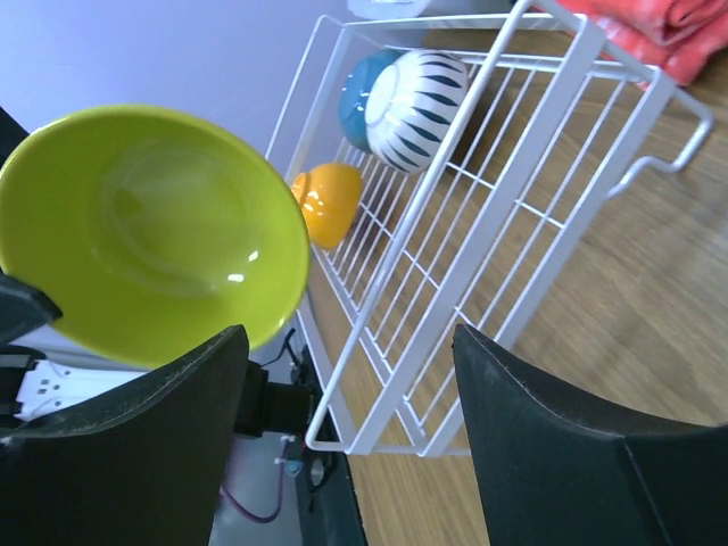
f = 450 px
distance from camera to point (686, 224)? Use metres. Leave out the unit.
0.236
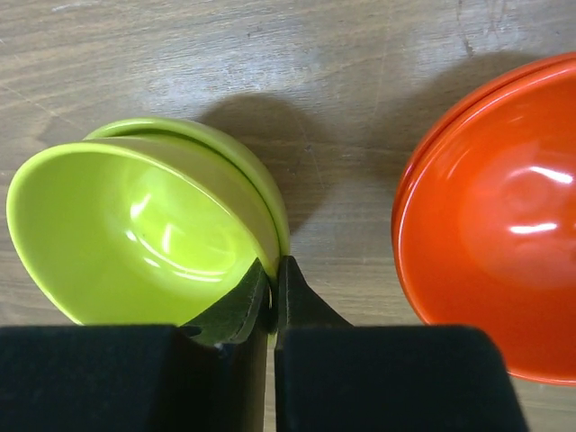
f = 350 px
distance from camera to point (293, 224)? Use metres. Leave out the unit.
0.208
